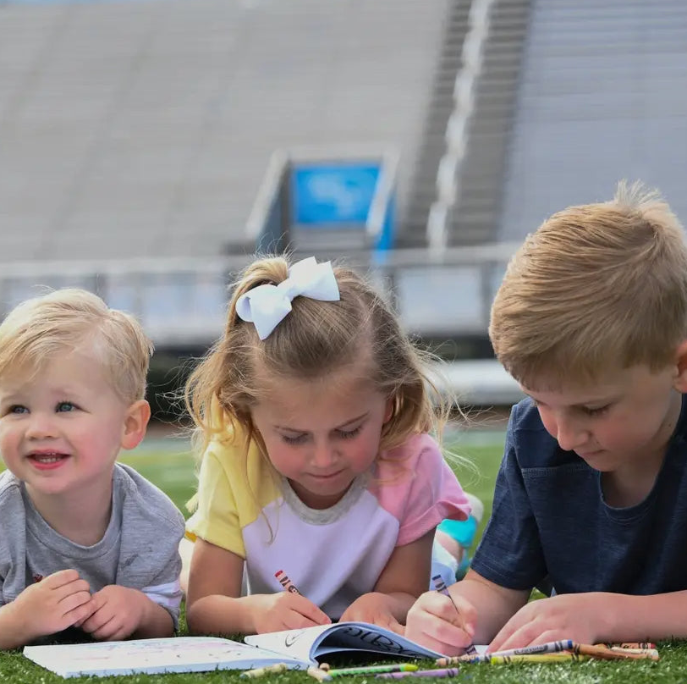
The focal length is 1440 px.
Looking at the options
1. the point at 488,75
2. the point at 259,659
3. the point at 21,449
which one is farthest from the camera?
the point at 488,75

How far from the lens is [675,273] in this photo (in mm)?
2482

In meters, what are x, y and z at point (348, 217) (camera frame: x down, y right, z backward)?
(-1.62, 0.06, -18.95)

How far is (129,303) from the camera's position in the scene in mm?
14566

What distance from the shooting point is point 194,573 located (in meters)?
3.08

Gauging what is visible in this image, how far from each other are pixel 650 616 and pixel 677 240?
659mm

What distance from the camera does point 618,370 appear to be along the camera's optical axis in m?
2.40

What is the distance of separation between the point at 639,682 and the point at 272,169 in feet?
59.5

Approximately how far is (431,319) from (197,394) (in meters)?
11.2

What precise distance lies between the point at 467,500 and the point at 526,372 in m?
0.95

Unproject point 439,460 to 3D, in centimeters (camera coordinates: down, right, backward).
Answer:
(26, 21, -315)

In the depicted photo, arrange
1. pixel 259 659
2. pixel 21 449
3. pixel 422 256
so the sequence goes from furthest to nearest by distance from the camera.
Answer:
1. pixel 422 256
2. pixel 21 449
3. pixel 259 659

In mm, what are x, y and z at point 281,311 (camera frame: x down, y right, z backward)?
(-62, -125, -2901)

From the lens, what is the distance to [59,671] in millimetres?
2258

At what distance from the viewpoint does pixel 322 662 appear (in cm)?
233

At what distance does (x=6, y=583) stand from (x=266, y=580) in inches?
23.2

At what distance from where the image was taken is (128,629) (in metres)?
2.74

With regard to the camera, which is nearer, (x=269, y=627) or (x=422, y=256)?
(x=269, y=627)

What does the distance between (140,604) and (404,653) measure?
0.64 m

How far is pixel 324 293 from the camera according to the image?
9.68ft

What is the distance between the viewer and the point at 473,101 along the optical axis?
2209cm

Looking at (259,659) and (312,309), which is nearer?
(259,659)

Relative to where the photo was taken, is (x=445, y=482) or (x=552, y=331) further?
(x=445, y=482)
